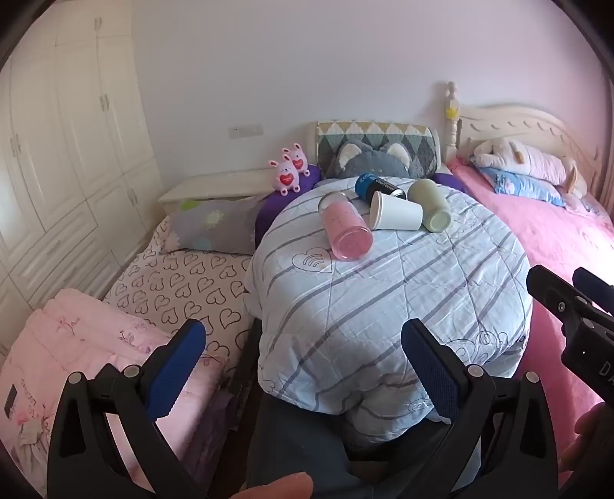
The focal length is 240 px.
The picture puts the grey pillow at (x=215, y=225) at a depth of 114 centimetres.
When the heart-print sheet at (x=177, y=284) and the white paper cup at (x=395, y=212) are compared by distance to the camera, the closer is the white paper cup.
The estimated depth of point (x=444, y=218) from the camera is 39 centimetres.
The striped light-blue quilt at (x=384, y=292) sits 31 centimetres from the camera.
The pale green tumbler at (x=430, y=205) and the striped light-blue quilt at (x=384, y=292) are 21 centimetres apart.
